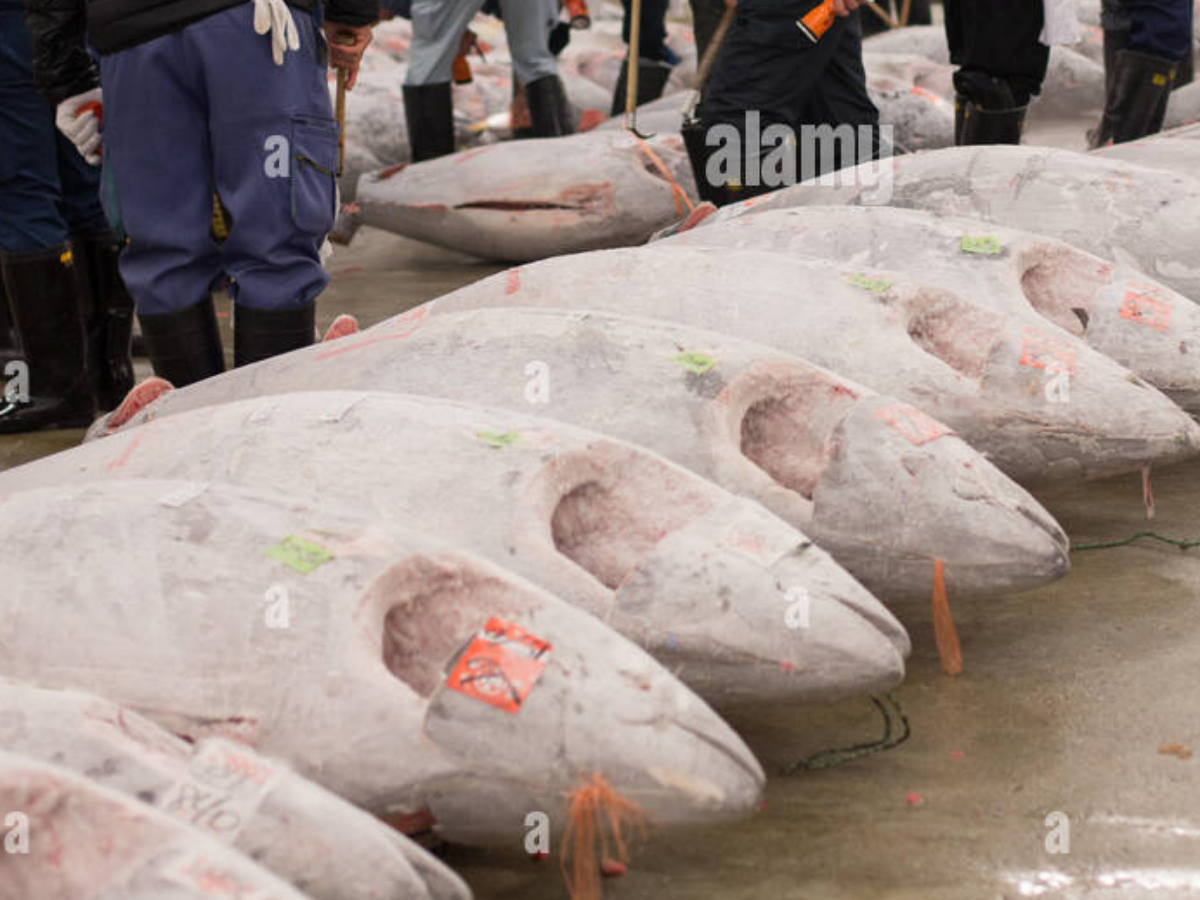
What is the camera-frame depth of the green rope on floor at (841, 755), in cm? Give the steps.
Edge pixels: (794, 774), (892, 696)
True size across the line of sight ≈ 18.7 cm
Apparent size = √((892 - 794)² + (774 - 696)²) = 125 px
Focal length ≈ 2430 px
Depth = focal length · true size / apparent size = 2430 · 18.7 / 125 = 363.5 cm
